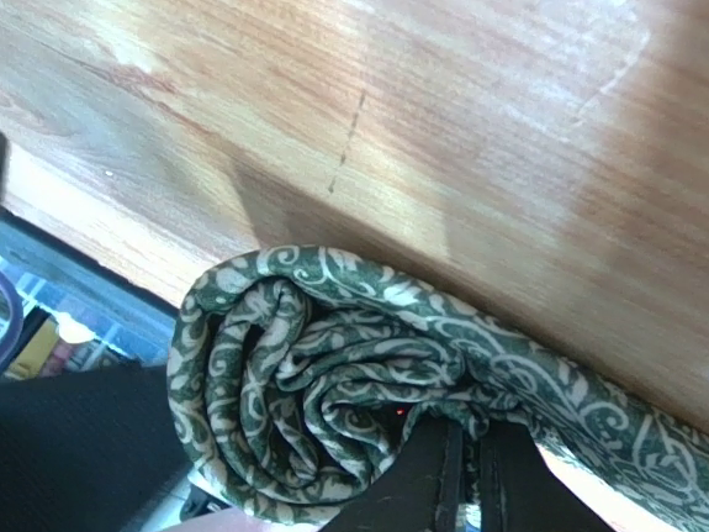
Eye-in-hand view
> Depth to point 322,115, please.
Approximately 92 mm
> Now find how far point 139,420 is from point 200,451.
Approximately 51 mm
> How far is point 412,26 to point 322,115?
Approximately 27 mm
> What's the depth to point 136,120?
Approximately 136 mm
> Need the camera-distance difference: point 56,385 minus point 310,342.
Approximately 63 mm
> What is the depth value of point 412,26?
Approximately 66 mm
